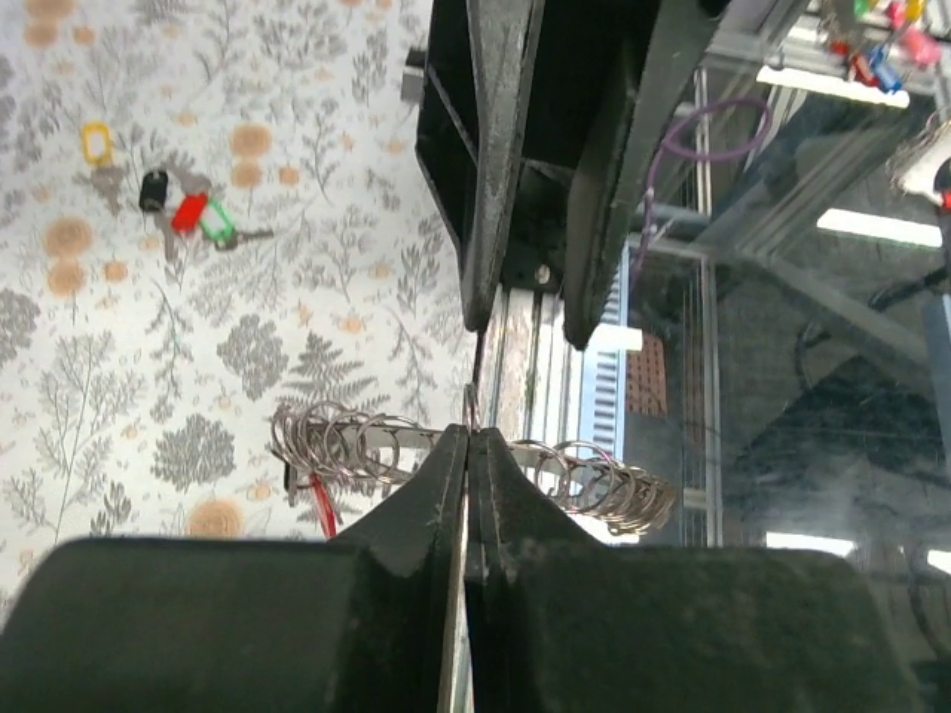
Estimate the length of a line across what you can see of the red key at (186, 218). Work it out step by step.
Physical size ≈ 3.7 cm
Edge pixels: (180, 231), (197, 195)
Size in the image = √((197 − 180)² + (231 − 195)²) = 40 px
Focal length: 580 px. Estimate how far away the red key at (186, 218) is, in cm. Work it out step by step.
Distance from the camera = focal length × physical size / size in the image = 580 × 3.7 / 40 = 53.6 cm
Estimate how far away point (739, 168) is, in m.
0.619
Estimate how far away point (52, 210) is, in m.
0.504
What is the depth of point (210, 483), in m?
0.442
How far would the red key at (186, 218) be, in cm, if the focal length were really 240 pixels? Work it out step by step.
Distance from the camera = focal length × physical size / size in the image = 240 × 3.7 / 40 = 22.2 cm
